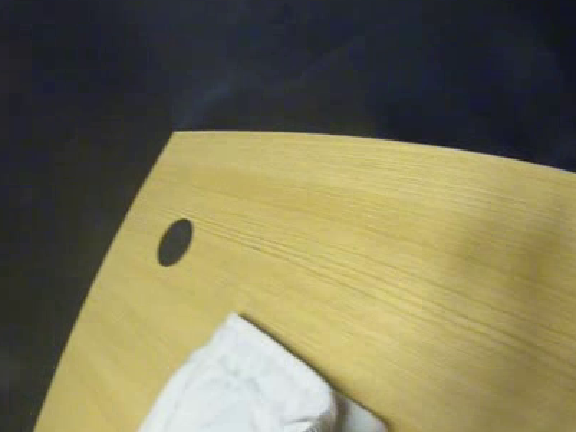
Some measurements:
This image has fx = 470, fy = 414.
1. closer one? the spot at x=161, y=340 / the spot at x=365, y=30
the spot at x=161, y=340
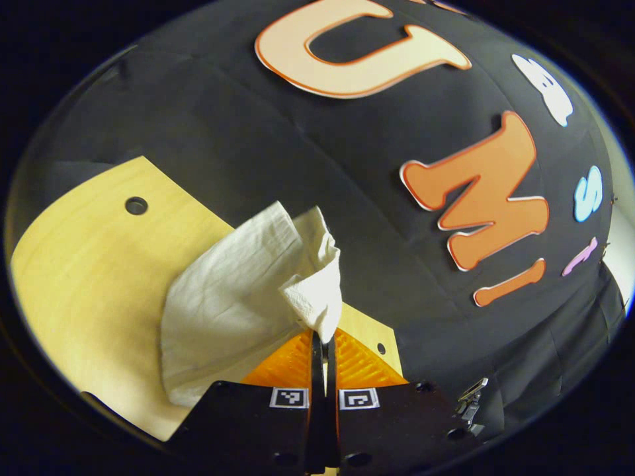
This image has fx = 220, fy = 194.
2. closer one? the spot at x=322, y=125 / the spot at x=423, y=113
the spot at x=423, y=113
